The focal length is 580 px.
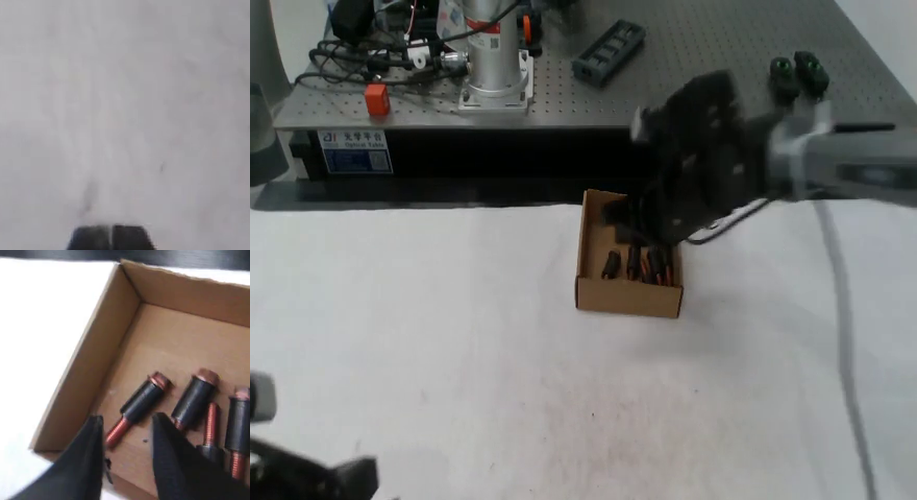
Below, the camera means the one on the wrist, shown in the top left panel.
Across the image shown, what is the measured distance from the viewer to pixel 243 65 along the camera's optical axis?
35.3 cm

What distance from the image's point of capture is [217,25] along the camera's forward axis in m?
0.362

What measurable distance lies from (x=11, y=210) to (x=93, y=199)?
0.040 m

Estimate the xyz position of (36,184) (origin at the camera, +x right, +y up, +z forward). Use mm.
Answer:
(-42, -28, 272)

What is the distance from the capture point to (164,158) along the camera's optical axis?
0.302 m

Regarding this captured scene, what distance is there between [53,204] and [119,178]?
37 mm

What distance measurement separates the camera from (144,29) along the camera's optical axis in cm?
34.1

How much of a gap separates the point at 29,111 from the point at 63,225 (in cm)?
6.1

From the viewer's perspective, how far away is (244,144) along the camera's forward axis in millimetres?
324

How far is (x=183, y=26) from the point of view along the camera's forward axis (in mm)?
352

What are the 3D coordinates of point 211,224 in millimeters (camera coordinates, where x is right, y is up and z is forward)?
(43, -49, 293)

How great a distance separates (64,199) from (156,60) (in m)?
0.104

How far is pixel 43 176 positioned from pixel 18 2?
10.5 centimetres

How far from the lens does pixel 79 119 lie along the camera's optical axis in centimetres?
29.7

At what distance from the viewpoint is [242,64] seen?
35.3cm

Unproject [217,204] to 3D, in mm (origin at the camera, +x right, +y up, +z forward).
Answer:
(47, -40, 300)

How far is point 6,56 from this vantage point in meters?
0.301

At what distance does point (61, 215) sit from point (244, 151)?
0.364 ft
